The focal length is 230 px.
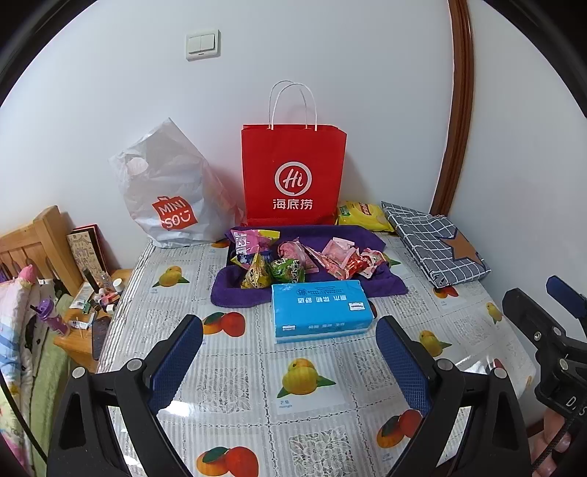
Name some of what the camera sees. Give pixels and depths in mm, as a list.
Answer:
- brown star (463, 247): 535 mm
- yellow snack bag (361, 216): 601 mm
- grey plastic shopping bag (165, 194): 416 mm
- shallow purple cloth tray (235, 297): 385 mm
- blue plastic-wrapped tissue pack (319, 312): 328 mm

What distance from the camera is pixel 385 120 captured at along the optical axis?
0.538 metres

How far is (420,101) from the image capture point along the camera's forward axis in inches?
19.51

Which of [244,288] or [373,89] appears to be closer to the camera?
[244,288]

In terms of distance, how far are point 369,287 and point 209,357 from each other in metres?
0.314

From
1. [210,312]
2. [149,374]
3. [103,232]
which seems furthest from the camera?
[103,232]

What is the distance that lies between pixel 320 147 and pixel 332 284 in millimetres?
292

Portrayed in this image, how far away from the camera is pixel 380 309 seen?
0.403 metres

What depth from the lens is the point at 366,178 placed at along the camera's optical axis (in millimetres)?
648

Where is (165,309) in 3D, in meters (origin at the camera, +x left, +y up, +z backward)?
(0.240, -0.105, -0.381)

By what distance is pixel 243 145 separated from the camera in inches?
16.95

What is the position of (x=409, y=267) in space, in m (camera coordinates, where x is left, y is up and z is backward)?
(-0.292, -0.031, -0.496)

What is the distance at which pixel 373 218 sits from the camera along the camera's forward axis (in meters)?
0.607

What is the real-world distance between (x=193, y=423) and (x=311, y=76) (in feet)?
2.474

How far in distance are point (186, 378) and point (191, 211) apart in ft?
1.135

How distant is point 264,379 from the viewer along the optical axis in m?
0.295

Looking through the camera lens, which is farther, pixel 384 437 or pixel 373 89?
pixel 373 89

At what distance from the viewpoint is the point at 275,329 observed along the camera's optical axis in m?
0.313
